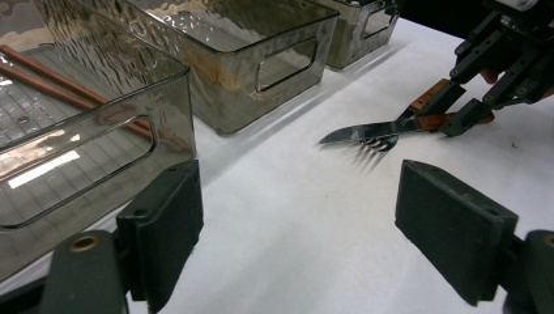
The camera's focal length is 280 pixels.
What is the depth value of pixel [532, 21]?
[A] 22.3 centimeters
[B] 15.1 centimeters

[A] 22.3 centimeters

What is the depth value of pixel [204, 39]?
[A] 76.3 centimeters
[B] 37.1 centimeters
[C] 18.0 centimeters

[B] 37.1 centimeters

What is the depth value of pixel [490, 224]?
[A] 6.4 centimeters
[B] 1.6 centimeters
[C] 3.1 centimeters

[A] 6.4 centimeters

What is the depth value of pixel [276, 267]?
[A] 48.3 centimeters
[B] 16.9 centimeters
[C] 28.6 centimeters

[B] 16.9 centimeters

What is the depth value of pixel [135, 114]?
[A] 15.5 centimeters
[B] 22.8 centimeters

[A] 15.5 centimeters

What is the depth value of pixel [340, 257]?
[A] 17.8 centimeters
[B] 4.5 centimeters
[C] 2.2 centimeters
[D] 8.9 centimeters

[A] 17.8 centimeters

